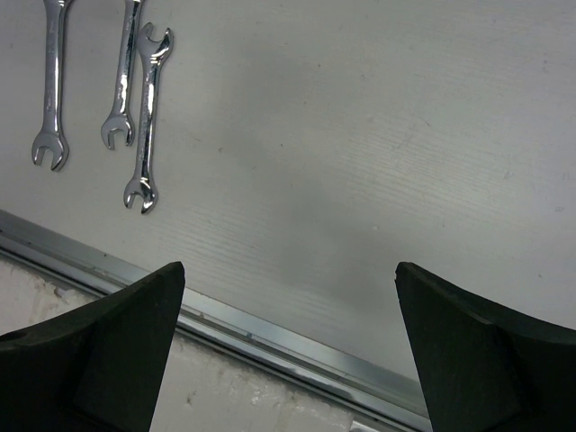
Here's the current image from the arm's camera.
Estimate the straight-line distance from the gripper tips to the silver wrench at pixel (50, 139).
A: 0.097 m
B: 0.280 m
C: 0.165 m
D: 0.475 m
B
